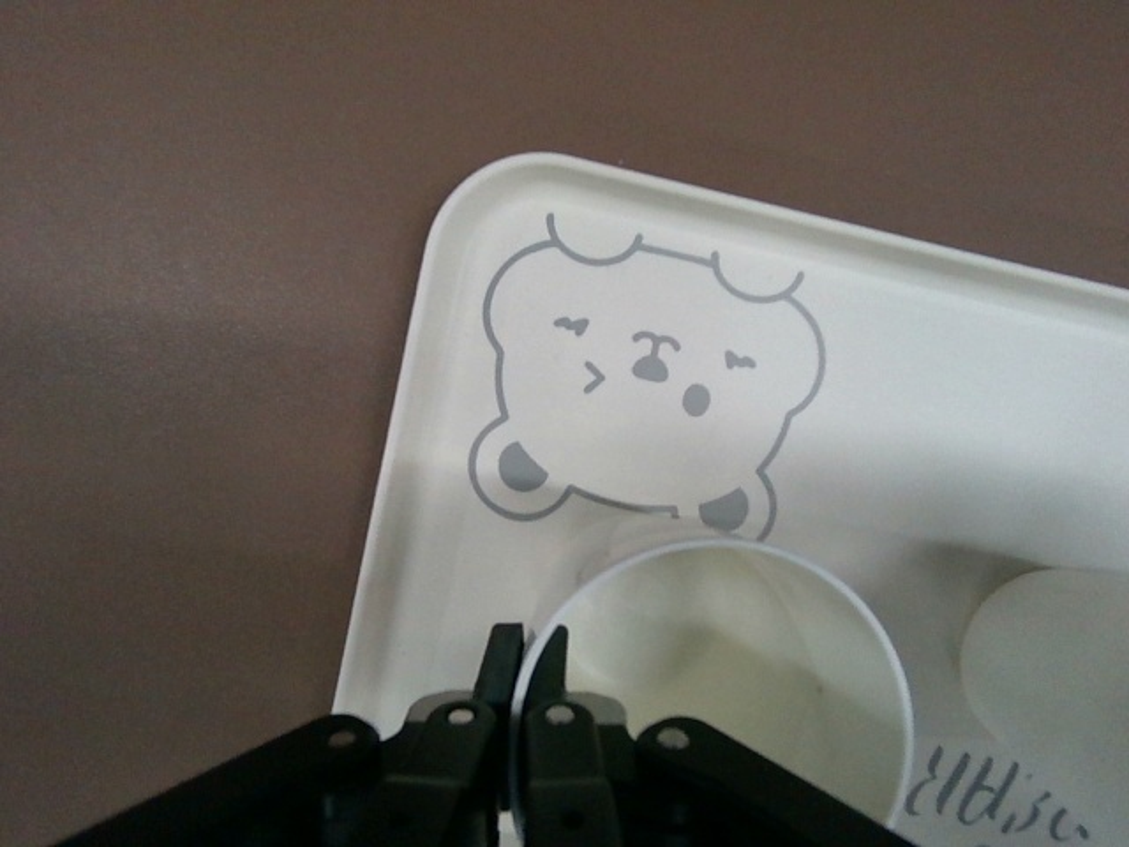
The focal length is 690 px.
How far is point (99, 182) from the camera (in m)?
0.198
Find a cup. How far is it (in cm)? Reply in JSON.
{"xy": [711, 627], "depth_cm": 20.2}
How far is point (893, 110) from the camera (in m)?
0.207
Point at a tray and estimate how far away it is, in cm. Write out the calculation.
Position in the image: (900, 410)
Endpoints: (390, 427), (1062, 566)
Span in pixels = √((1062 - 390)² + (566 - 427)²) = 686 px
True span ≈ 21.2 cm
Distance from the camera = focal length · true span / span in pixels = 690 · 21.2 / 686 = 21.3 cm
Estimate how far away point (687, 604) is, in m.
0.204
